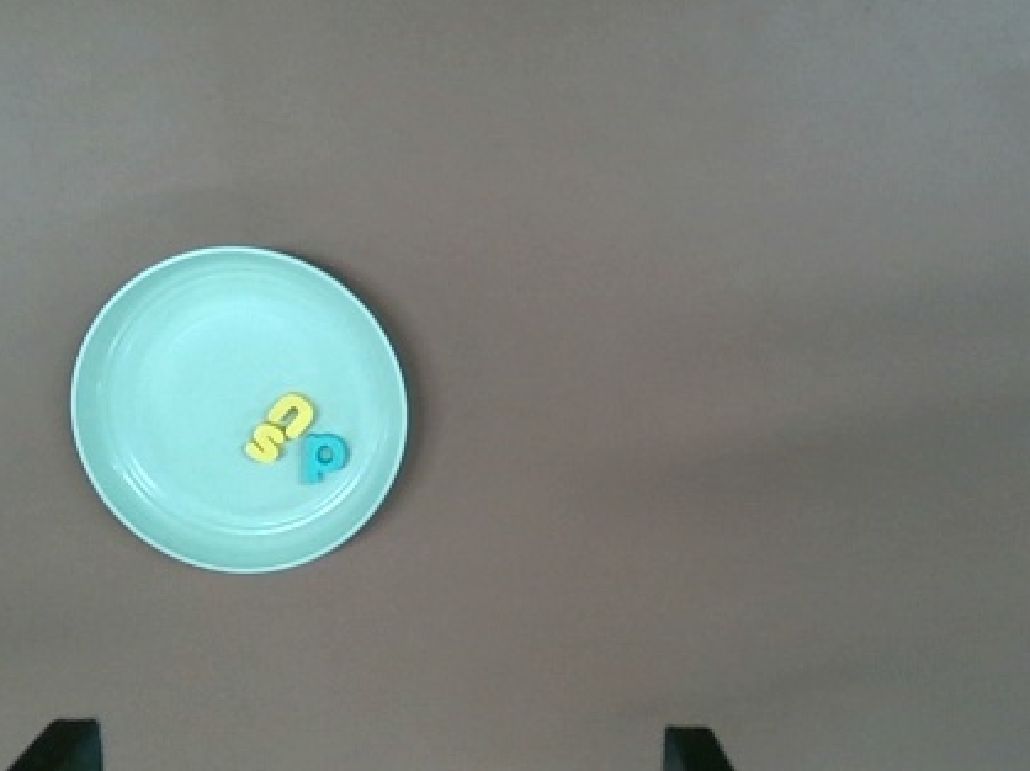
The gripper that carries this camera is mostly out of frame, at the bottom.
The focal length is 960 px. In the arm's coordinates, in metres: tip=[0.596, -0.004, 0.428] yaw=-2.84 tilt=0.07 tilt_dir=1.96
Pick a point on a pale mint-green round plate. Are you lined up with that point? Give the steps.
Pale mint-green round plate: at (215, 333)
Where the gripper would land: (425, 365)
Offset right in the image ≈ -0.125 m
Offset up in the image ≈ 0.022 m
Image right, in the arm's axes = (cos(yaw), sin(yaw)) = (cos(-2.84), sin(-2.84)) = (-0.955, -0.297)
Image up, in the arm's axes = (-sin(yaw), cos(yaw)) = (0.297, -0.955)
Move = offset right · image right + offset up · image up = -0.125 · (-0.955, -0.297) + 0.022 · (0.297, -0.955) = (0.126, 0.016) m
Target = tip + move = (0.596, -0.004) + (0.126, 0.016) = (0.722, 0.012) m
Distance to move = √(0.126² + 0.016²) = 0.127 m
Lined up (within 0.02 m)? 0.127 ≥ 0.02, so no
